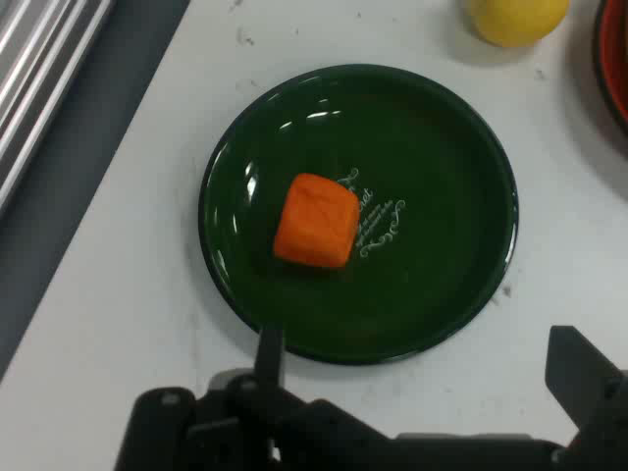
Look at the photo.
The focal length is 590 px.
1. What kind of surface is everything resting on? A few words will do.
A white tabletop
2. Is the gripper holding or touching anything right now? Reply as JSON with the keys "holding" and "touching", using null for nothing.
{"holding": null, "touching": null}
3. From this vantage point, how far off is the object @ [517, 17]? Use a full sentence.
Relative to the camera, the object @ [517, 17] sits at a depth of 43.0 cm.
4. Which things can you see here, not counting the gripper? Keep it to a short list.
Green plate, orange block-like object, round yellow object, part of a red dish, metal rail
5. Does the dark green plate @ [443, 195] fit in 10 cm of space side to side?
No.
